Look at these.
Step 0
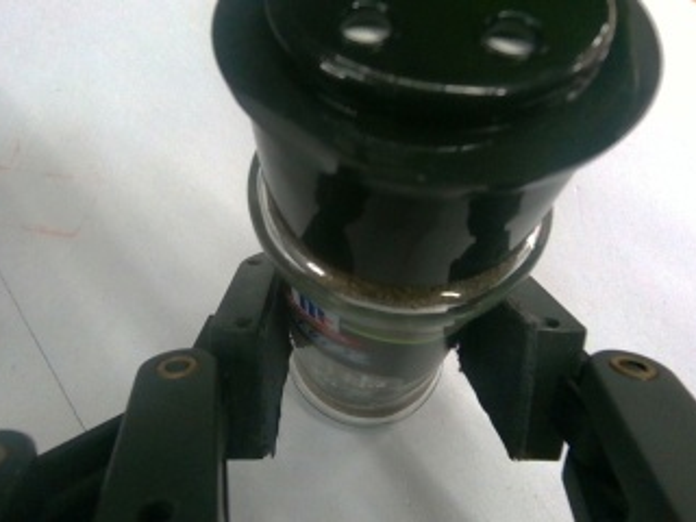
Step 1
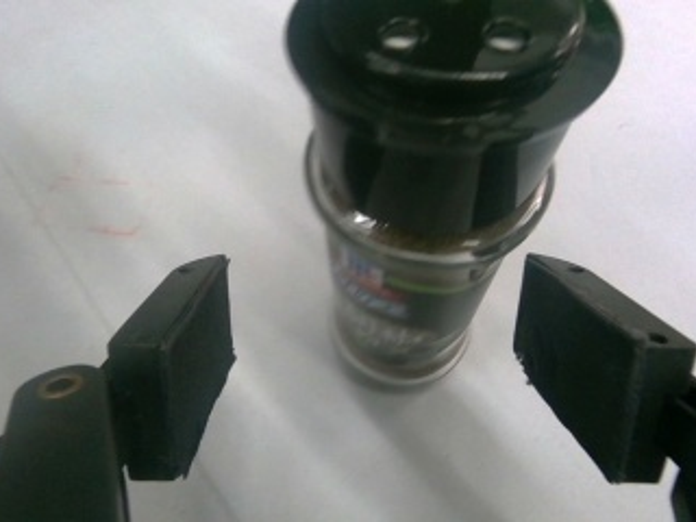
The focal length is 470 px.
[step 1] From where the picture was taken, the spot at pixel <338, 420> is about 135 millimetres away.
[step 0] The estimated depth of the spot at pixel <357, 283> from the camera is 55 millimetres.
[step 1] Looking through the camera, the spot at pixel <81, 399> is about 60 millimetres away.
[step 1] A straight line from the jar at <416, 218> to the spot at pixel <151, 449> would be 50 millimetres long.
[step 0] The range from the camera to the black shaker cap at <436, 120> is 40 millimetres.
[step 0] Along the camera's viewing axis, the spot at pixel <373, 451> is 122 millimetres out.
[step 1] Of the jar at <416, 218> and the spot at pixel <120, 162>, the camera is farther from the spot at pixel <120, 162>.
